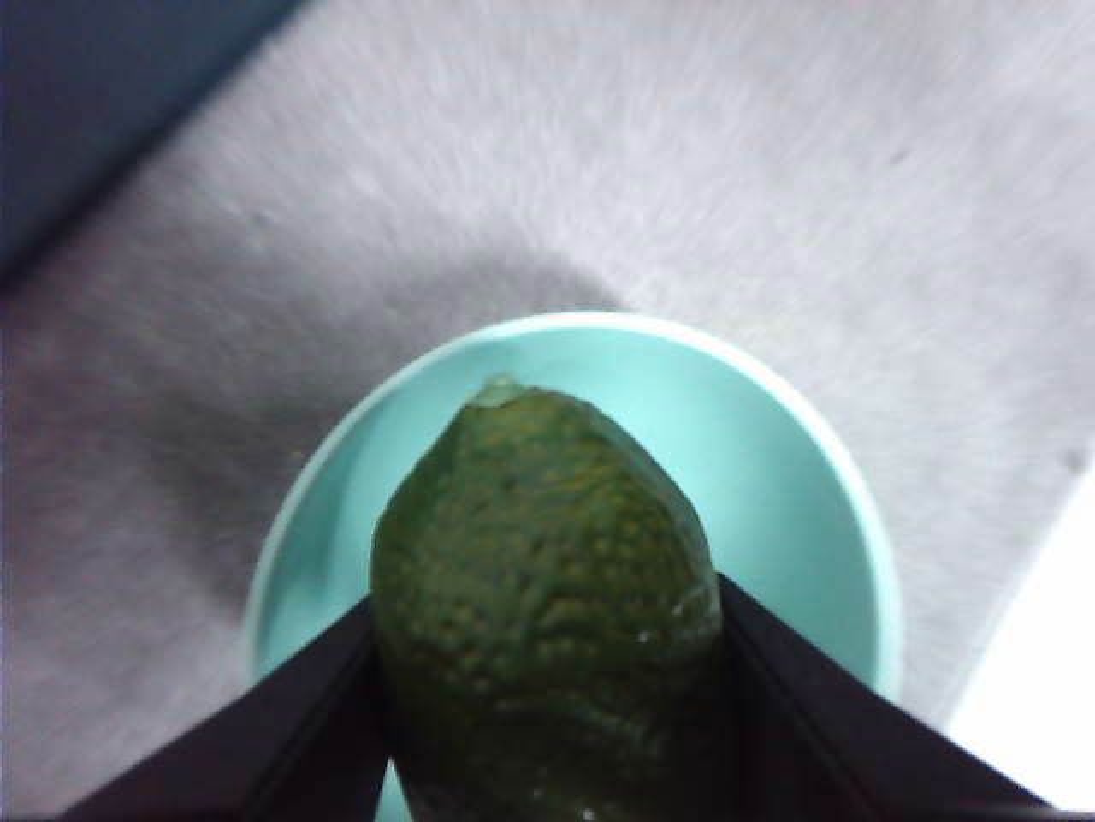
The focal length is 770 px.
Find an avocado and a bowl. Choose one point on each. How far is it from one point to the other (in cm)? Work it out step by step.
Avocado: pixel (544, 583), depth ≈ 9.2 cm
Bowl: pixel (777, 492), depth ≈ 16.7 cm
Offset across the image ≈ 4.9 cm
Depth offset = 16.7 - 9.2 = 7.5 cm
Distance = sqrt(offset across the image^2 + depth offset^2) = sqrt(4.9^2 + 7.5^2) = 9.0 cm
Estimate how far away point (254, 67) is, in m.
0.192
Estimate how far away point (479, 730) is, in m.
0.091
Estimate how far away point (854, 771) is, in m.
0.072
